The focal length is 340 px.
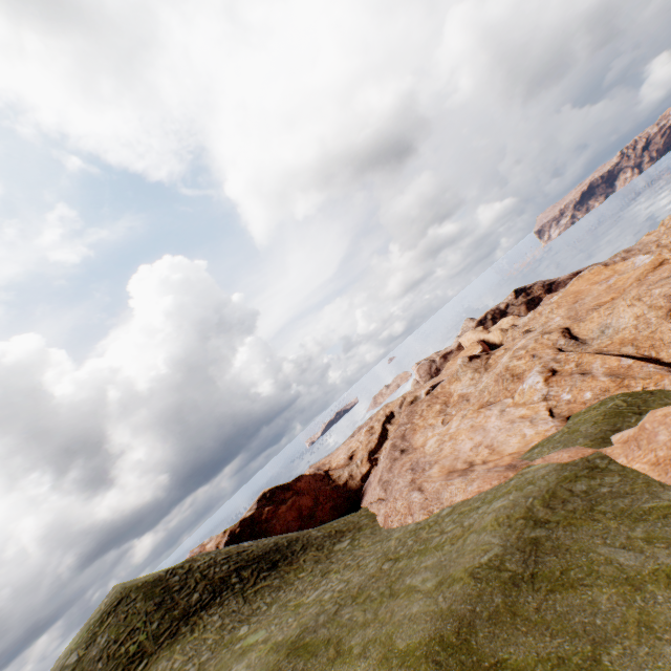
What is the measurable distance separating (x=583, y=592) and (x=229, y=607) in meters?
21.8

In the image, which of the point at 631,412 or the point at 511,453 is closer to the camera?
the point at 631,412

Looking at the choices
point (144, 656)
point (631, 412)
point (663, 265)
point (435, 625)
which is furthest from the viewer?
point (663, 265)

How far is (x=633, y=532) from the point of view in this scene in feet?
32.9

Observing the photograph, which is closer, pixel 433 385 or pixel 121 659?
pixel 121 659

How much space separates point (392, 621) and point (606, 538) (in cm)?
749

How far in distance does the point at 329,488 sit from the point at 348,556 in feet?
95.5

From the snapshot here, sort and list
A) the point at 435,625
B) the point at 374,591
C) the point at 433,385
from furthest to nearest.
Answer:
the point at 433,385 → the point at 374,591 → the point at 435,625

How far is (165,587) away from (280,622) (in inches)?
511

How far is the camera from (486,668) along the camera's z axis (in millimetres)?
7984

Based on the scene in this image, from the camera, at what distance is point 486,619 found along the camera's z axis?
30.6 feet

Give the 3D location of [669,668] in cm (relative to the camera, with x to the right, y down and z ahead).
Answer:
(609, 607, 612)

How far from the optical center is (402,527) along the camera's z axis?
75.7 ft

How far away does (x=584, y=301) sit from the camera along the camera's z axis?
3728 centimetres

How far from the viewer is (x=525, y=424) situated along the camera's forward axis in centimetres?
2411

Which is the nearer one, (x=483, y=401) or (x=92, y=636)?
(x=92, y=636)

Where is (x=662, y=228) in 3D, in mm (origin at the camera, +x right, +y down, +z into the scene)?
(50071, -16476, 51438)

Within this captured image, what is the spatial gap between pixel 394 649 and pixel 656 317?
27.5 meters

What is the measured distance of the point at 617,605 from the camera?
8.01m

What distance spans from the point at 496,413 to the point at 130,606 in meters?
31.6

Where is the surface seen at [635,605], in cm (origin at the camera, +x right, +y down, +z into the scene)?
(694, 624, 775)

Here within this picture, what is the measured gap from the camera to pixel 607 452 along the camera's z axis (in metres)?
14.8

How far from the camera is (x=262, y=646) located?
1580 cm
